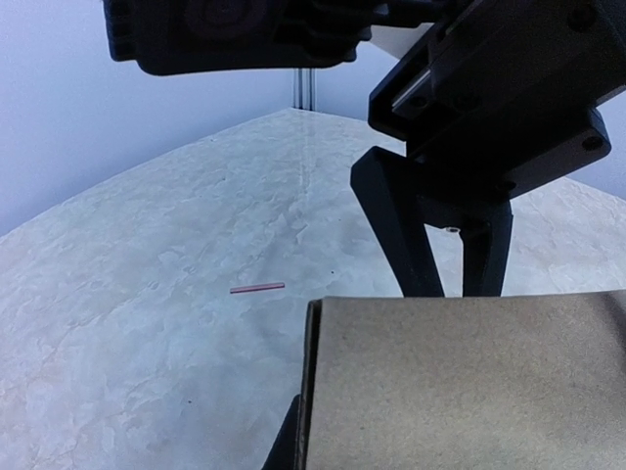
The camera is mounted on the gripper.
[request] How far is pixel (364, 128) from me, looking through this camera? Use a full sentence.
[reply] Measured from the camera, pixel (364, 128) is 49.7 cm away.
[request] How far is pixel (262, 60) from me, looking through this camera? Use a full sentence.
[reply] Measured from the camera, pixel (262, 60) is 6.5 cm away.
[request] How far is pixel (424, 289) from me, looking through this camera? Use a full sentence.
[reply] Measured from the camera, pixel (424, 289) is 9.7 cm away.
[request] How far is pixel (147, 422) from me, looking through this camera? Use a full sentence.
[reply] Measured from the camera, pixel (147, 422) is 13.7 cm away.
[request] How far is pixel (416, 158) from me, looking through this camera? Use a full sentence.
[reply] Measured from the camera, pixel (416, 158) is 11.9 cm away.
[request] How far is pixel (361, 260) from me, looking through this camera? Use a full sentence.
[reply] Measured from the camera, pixel (361, 260) is 24.1 cm away.
